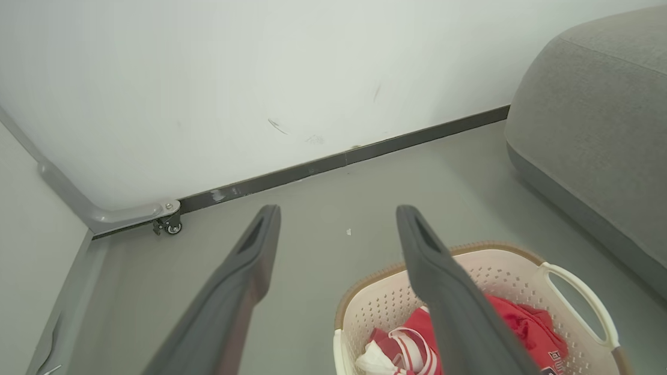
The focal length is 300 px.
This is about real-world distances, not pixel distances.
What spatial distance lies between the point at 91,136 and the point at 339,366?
0.65 metres

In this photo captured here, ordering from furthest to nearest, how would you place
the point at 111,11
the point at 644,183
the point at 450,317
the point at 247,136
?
the point at 247,136 → the point at 111,11 → the point at 644,183 → the point at 450,317

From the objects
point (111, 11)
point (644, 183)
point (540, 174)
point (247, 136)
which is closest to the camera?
point (644, 183)

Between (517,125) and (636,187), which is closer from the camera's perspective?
(636,187)

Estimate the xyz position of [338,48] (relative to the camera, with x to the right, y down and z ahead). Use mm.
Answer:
(10, -298, 610)

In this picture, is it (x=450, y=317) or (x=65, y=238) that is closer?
(x=450, y=317)

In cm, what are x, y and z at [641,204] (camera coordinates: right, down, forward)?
(42.9, 2.5, 37.5)

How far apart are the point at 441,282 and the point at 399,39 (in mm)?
672

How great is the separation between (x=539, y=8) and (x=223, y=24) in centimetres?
73.4

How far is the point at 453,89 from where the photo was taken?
755mm

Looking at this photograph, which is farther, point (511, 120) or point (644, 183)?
point (511, 120)

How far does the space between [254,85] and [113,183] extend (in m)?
0.40

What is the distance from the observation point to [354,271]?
57.5 cm

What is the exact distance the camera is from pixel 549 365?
0.31 meters

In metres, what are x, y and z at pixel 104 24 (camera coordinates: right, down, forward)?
(-0.396, -0.281, 0.482)

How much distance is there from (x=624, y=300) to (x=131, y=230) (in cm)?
104.4

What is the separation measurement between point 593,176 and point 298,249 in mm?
546

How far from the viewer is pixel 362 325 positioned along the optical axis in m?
0.40

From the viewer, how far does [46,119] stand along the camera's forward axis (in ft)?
1.79

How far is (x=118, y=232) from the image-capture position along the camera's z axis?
0.76m

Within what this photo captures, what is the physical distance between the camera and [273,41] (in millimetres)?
570

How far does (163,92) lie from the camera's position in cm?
57.9

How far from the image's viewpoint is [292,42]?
1.904 ft
